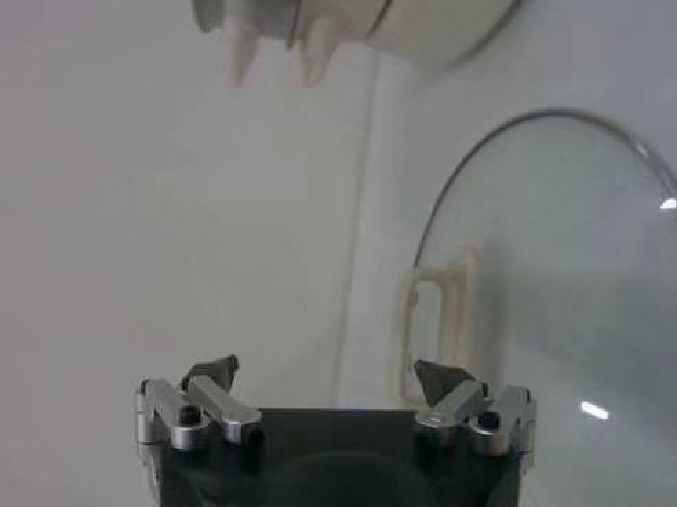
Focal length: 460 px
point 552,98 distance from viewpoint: 281 millimetres
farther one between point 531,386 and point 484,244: Point 484,244
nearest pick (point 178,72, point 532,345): Point 532,345
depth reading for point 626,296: 220 millimetres
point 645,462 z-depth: 202 millimetres
